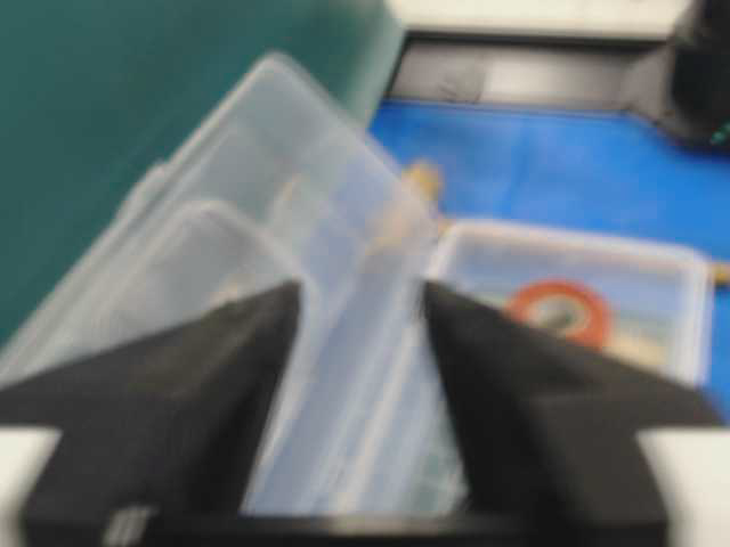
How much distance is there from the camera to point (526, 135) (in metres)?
0.728

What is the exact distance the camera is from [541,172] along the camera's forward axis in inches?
26.94

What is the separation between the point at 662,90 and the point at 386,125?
27.8 cm

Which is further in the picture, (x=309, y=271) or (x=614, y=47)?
(x=614, y=47)

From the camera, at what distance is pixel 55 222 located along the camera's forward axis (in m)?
0.422

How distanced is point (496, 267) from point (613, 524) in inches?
19.69

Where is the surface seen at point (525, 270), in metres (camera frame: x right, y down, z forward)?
(0.132, 0.001, 0.555)

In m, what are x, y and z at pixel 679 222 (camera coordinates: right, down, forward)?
(0.276, -0.039, 0.610)

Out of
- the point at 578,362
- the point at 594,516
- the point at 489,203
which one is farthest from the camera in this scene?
the point at 489,203

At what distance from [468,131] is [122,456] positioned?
0.696m

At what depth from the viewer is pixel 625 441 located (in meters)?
0.077

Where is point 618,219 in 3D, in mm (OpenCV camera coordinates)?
(230, -43, 624)

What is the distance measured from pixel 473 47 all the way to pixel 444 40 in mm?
39

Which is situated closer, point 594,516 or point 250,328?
point 594,516

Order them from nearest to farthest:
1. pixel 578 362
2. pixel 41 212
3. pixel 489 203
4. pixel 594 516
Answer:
pixel 594 516 → pixel 578 362 → pixel 41 212 → pixel 489 203

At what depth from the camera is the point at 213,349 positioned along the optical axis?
112 mm

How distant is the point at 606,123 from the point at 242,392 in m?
0.690

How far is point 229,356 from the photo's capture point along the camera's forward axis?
0.360 ft

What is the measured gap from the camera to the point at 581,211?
63.9 centimetres

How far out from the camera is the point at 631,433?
0.077 metres

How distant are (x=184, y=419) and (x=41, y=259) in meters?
0.359

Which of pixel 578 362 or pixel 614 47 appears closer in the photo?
pixel 578 362

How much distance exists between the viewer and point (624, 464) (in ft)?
0.244
